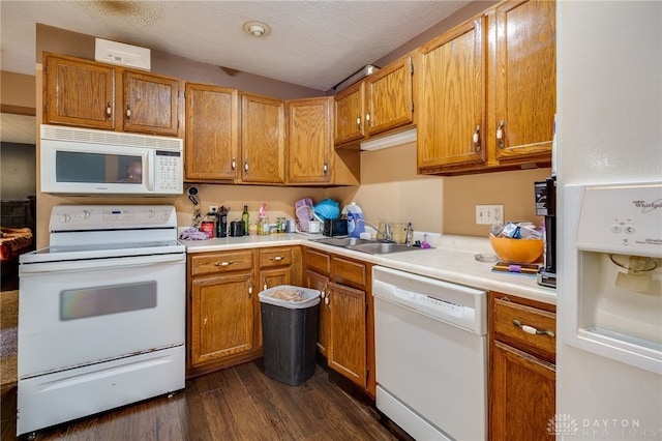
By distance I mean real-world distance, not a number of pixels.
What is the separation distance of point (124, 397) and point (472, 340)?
1.93 meters

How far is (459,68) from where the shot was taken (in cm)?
157

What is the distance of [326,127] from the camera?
2627mm

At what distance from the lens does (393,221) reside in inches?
94.9

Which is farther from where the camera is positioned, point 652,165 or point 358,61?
point 358,61

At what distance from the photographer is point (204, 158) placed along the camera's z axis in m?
2.38

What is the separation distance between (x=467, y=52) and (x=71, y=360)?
8.74 ft

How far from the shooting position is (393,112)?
1962 mm

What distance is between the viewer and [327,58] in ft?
8.28

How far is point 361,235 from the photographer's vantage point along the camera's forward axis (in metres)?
2.62

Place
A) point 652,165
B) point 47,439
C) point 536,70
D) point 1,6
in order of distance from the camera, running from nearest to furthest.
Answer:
point 652,165
point 536,70
point 47,439
point 1,6

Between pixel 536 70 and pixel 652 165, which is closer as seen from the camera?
pixel 652 165

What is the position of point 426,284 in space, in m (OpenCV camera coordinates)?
(0.43, 0.29, 1.35)

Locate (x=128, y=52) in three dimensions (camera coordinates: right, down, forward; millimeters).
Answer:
(-1425, -1184, 2111)

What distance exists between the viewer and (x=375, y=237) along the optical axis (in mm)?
2529

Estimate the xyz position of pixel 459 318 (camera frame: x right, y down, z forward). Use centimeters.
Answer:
(52, 39, 120)

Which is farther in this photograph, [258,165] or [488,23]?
[258,165]

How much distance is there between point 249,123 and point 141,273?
1.44 m

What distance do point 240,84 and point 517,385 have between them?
2.93m

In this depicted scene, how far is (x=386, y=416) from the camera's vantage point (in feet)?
5.40

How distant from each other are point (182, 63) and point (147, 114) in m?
0.68

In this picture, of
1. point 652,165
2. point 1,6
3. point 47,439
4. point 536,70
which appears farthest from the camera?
point 1,6

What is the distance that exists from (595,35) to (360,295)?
145 centimetres
